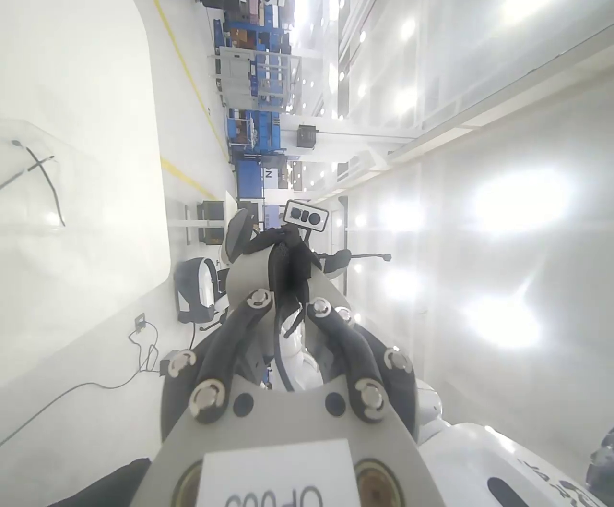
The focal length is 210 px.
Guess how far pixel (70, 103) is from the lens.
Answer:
27.9 centimeters
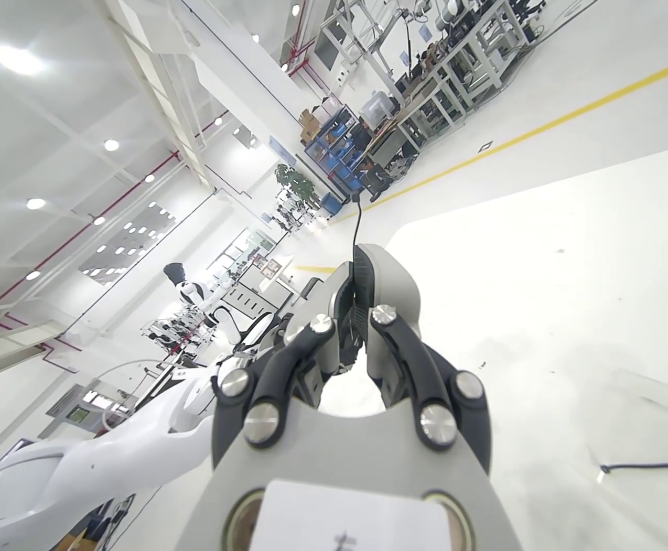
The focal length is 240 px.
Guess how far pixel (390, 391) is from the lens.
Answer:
8.4 centimeters
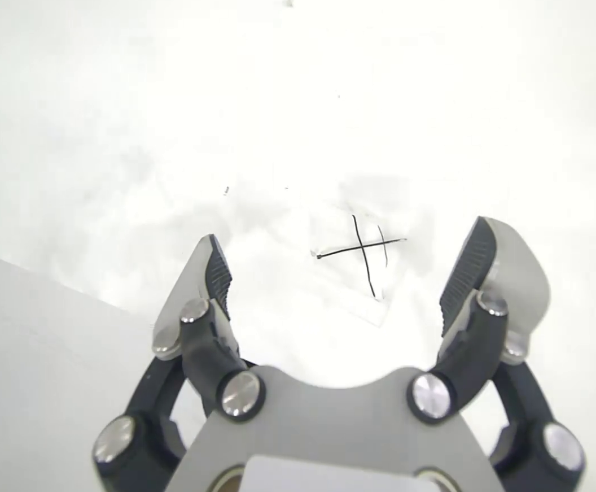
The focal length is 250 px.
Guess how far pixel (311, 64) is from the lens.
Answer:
23.7 centimeters
